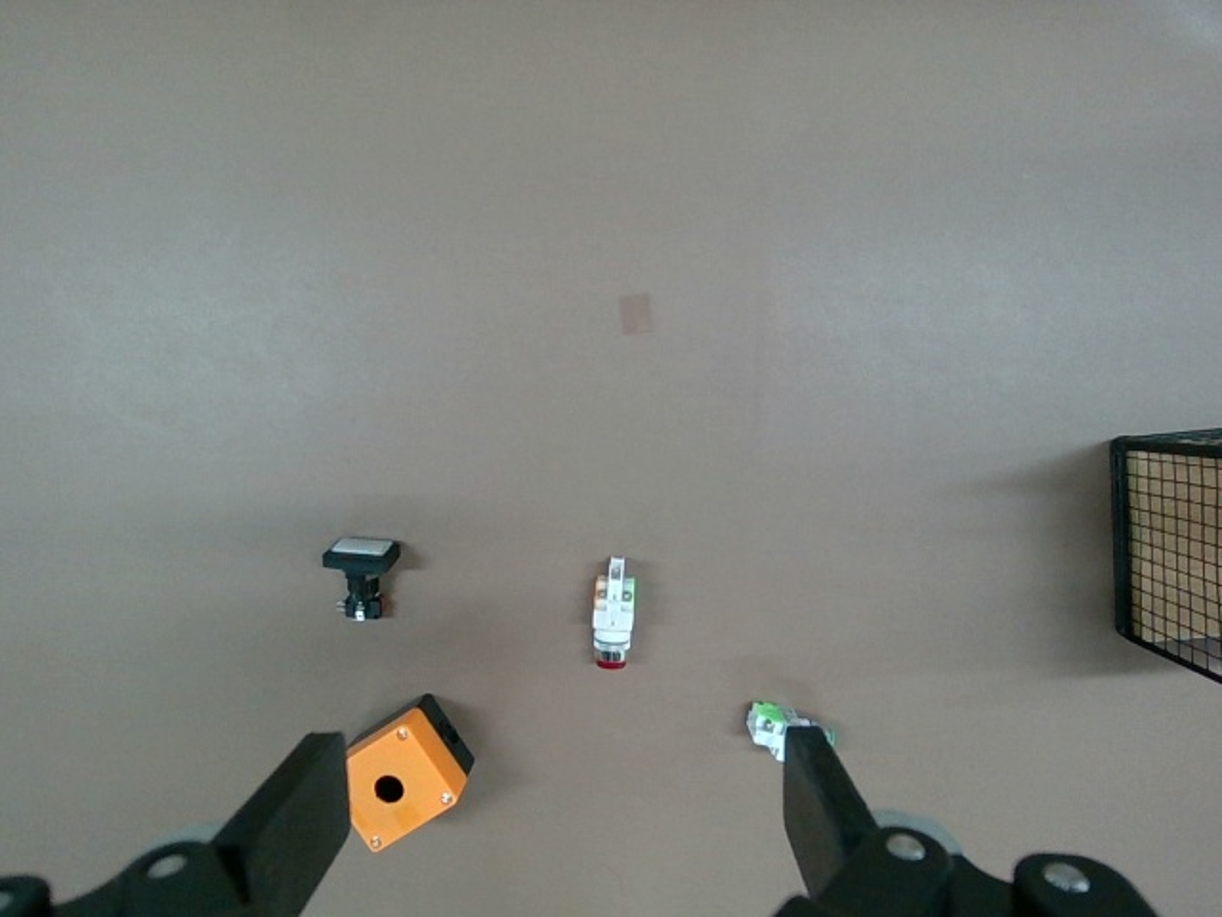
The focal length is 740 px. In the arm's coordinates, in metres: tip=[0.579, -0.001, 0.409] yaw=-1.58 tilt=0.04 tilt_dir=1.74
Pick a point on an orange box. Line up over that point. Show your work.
Orange box: at (405, 772)
Spot straight below the gripper: (623, 496)
Gap right in the image ~ -0.160 m
Gap up in the image ~ -0.191 m
Image right, in the arm's axes = (cos(yaw), sin(yaw)) = (cos(-1.58), sin(-1.58)) = (-0.009, -1.000)
Image up, in the arm's axes = (-sin(yaw), cos(yaw)) = (1.000, -0.009)
Move = gap right * image right + gap up * image up = -0.160 * (-0.009, -1.000) + (-0.191) * (1.000, -0.009) = (-0.190, 0.162) m
New position = tip + move = (0.579, -0.001) + (-0.190, 0.162) = (0.389, 0.161) m
Distance to move = sqrt((-0.190)**2 + 0.162**2) = 0.250 m
Lined up before moving (within 0.02 m)? 0.250 >= 0.02, so no
